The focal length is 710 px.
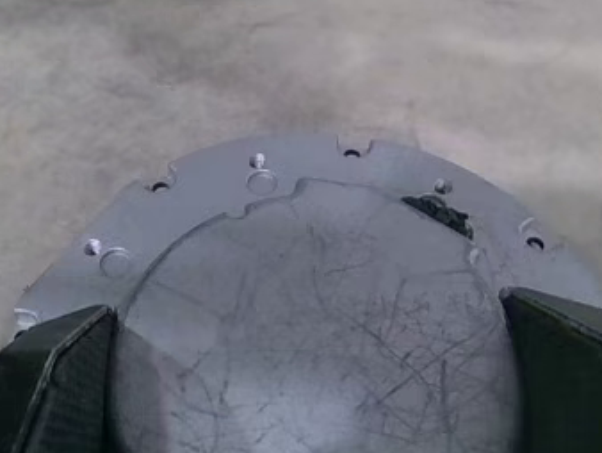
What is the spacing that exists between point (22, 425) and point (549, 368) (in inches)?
2.54

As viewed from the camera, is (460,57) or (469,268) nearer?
(469,268)

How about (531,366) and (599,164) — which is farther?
(599,164)

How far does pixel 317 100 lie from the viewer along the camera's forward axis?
0.575ft

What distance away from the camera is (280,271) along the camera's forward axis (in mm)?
107

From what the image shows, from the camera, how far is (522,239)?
0.391 ft

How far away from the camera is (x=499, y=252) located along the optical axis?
116 mm

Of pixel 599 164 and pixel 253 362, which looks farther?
pixel 599 164

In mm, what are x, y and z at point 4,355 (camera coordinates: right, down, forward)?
(-34, 15, 78)

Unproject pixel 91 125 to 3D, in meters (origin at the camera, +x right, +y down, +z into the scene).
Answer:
(-0.049, -0.024, 0.164)

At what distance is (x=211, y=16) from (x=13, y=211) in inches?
3.04

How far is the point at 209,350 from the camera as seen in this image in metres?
0.099

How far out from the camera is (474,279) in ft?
0.357

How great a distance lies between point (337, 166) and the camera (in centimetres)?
12.4

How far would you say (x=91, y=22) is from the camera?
0.185 meters

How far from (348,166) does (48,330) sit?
2.34 inches

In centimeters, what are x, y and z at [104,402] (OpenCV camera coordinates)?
(-2.7, 2.4, 9.4)

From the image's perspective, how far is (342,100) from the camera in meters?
0.176

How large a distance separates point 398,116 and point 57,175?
82 millimetres

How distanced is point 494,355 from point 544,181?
74mm

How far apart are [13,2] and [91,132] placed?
0.179 feet
